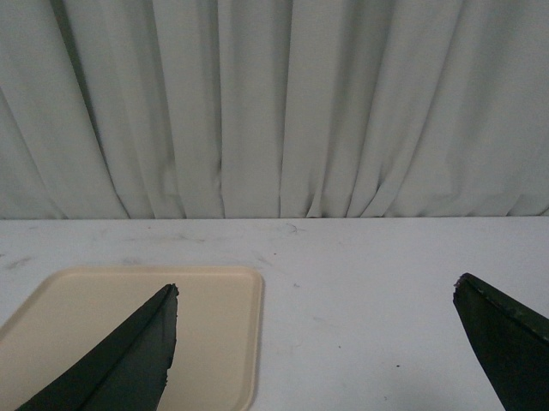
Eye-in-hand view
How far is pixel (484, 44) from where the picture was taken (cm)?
45.2
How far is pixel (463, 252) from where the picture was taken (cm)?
54.4
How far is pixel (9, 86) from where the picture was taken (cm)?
47.6
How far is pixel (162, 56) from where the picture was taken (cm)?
45.4
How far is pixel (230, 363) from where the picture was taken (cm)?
37.3
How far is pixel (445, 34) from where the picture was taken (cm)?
42.8
